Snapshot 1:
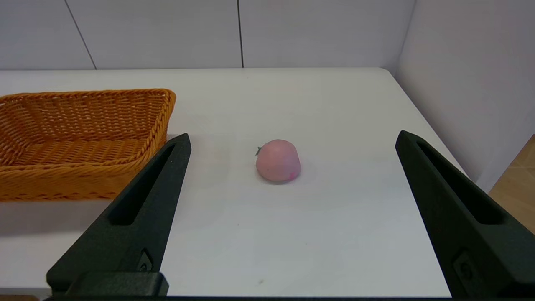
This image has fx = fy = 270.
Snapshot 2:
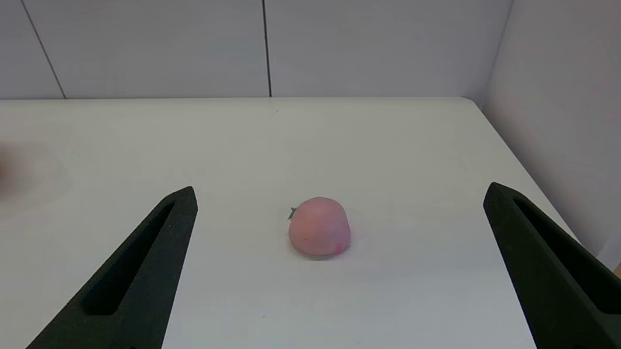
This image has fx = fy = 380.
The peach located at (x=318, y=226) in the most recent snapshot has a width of 2.3 inches.
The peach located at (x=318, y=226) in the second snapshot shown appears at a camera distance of 13.6 inches.
